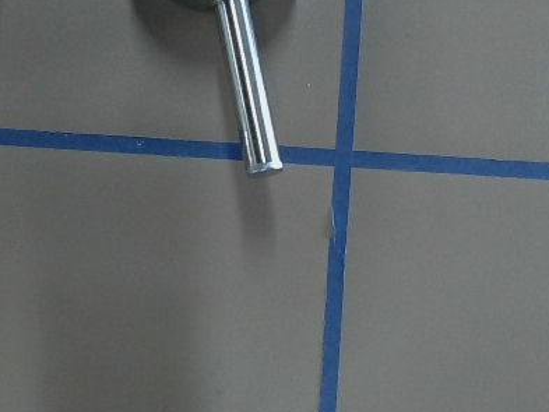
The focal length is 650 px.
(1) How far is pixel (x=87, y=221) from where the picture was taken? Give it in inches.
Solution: 14.5
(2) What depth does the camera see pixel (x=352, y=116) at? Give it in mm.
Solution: 375
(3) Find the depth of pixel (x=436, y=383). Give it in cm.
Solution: 37.3
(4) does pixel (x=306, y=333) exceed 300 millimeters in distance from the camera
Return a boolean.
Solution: True
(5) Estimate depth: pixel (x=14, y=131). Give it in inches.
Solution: 14.5
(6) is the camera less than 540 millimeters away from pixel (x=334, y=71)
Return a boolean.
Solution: True
